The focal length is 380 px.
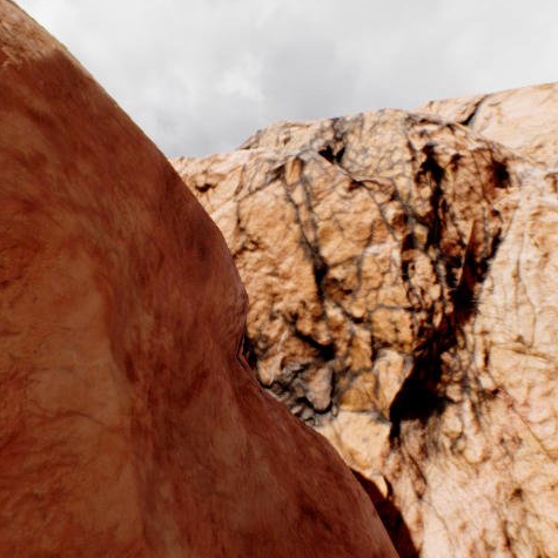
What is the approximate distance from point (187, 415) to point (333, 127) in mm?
23583

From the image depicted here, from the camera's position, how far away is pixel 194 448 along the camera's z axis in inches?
100

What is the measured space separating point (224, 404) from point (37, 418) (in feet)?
6.11

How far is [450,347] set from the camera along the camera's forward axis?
1917 cm

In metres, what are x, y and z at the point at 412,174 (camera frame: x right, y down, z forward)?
(7.06, -5.53, 20.69)

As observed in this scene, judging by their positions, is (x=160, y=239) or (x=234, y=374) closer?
(x=160, y=239)

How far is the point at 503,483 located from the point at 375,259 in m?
11.7

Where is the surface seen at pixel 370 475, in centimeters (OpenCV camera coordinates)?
(408, 883, 1679)

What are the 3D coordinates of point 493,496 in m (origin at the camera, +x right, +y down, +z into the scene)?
(9.34, 9.50, 16.57)

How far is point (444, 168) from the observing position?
2158 centimetres

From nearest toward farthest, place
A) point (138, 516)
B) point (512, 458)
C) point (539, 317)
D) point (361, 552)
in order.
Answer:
point (138, 516), point (361, 552), point (512, 458), point (539, 317)

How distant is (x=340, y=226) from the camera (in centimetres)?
2037

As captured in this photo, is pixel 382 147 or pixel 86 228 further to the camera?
pixel 382 147

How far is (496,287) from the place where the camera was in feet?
68.7

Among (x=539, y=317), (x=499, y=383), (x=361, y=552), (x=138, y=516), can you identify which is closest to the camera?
(x=138, y=516)

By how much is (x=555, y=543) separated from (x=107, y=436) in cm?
2127

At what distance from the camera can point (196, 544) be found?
2.06 metres

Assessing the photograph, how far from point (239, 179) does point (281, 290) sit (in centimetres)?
803

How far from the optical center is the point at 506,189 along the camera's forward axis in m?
24.5

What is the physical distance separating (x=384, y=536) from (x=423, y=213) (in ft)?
58.5

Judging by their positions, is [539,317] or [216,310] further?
[539,317]

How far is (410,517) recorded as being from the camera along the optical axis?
15523mm

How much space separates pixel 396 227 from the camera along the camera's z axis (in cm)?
2028
